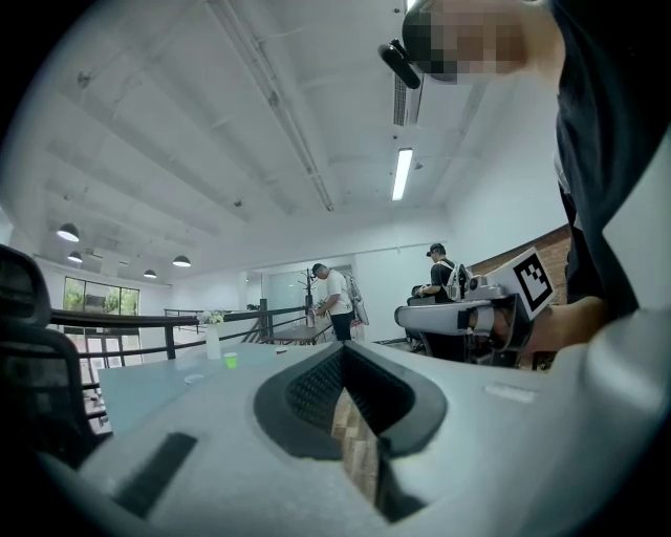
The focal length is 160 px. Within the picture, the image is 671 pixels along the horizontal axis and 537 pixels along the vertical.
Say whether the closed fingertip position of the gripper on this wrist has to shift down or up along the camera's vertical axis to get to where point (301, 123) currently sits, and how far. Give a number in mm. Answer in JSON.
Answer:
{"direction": "up", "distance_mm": 2048}

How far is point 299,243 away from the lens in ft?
13.055

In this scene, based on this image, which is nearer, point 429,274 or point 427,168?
point 427,168

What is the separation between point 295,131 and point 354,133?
915 mm

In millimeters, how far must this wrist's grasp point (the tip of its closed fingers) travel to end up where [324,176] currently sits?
3284

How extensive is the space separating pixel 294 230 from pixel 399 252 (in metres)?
2.746

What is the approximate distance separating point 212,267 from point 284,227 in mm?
2834

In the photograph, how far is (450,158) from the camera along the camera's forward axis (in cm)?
221.2

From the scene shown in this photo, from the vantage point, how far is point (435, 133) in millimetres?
1844

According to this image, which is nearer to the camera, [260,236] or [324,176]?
[324,176]

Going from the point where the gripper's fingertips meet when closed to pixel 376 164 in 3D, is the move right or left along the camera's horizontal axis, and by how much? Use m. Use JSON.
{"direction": "right", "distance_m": 0.675}

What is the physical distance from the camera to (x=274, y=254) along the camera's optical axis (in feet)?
13.264

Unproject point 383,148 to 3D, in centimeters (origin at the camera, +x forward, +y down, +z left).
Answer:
(230.6, -203.6, -72.5)

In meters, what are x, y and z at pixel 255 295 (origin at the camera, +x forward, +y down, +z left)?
(5.357, 1.015, 3.107)

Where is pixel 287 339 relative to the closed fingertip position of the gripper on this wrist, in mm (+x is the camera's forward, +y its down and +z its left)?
(1521, 744, 593)

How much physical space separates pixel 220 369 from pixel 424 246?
4.080m

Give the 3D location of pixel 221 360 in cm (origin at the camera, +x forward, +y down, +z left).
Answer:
(80.3, 60.1, 76.8)

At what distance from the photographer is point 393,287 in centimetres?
356.6

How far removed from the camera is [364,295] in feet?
11.972

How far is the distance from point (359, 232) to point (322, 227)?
0.941 meters

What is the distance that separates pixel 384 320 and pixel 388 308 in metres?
0.283

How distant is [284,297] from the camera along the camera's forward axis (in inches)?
218.11

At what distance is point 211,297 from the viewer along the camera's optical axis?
13.950ft

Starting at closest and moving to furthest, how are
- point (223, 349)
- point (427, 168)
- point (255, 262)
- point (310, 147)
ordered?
point (223, 349), point (310, 147), point (427, 168), point (255, 262)

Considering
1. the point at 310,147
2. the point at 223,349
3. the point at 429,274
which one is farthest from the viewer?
the point at 429,274

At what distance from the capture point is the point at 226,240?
4361 millimetres
